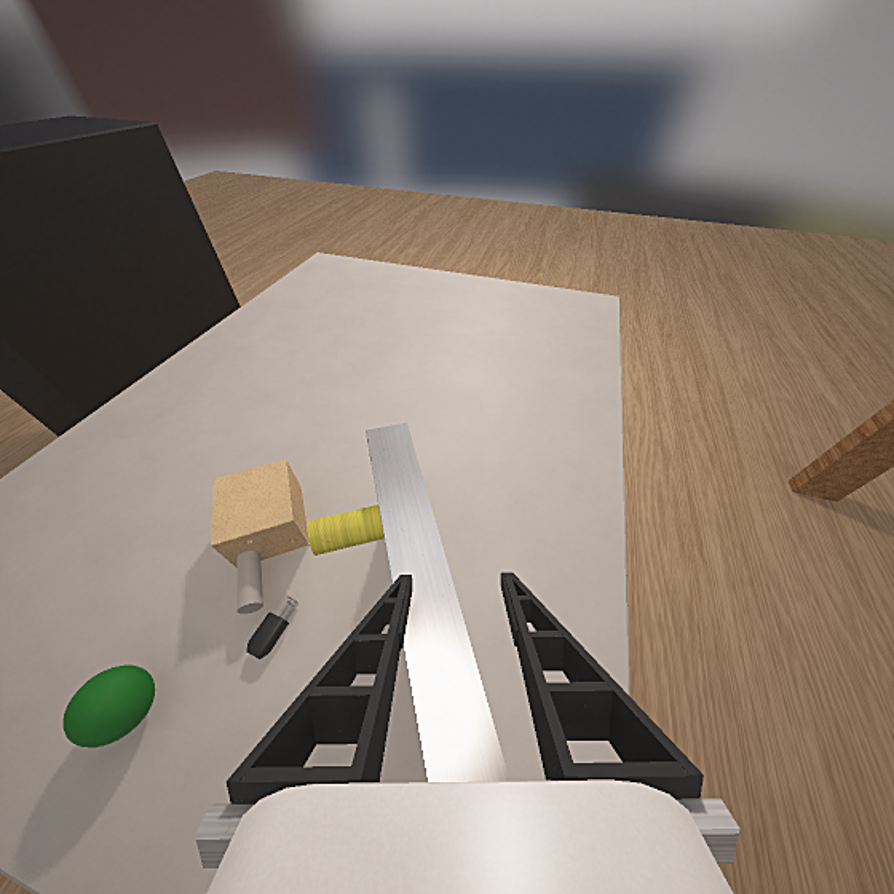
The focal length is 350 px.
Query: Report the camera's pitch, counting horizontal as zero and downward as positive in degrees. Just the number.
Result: 49
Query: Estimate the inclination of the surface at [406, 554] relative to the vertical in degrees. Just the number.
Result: 90
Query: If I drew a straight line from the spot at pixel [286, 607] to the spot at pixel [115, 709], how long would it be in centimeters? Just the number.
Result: 10.3
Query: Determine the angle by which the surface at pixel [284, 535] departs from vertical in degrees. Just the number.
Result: 0
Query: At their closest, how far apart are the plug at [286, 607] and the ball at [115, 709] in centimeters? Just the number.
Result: 5.5
